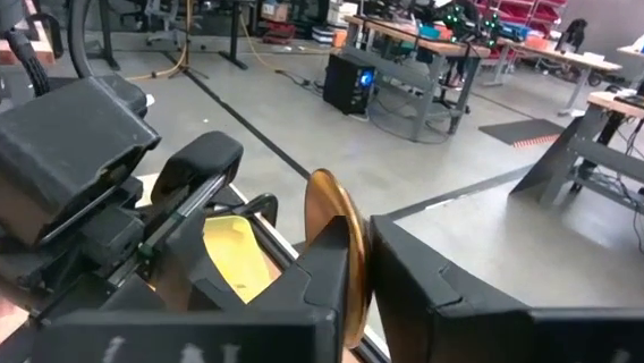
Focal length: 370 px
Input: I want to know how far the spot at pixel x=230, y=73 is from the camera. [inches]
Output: I'd say 162.8 in.
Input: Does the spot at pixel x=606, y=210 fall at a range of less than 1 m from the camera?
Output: Nope.
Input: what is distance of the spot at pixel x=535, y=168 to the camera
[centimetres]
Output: It's about 259.0 cm away.
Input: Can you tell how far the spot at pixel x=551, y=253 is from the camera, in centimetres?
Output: 213.1 cm.
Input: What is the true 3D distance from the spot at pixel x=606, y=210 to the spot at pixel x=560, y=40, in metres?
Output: 3.033 m
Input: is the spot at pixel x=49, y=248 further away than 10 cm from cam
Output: Yep.
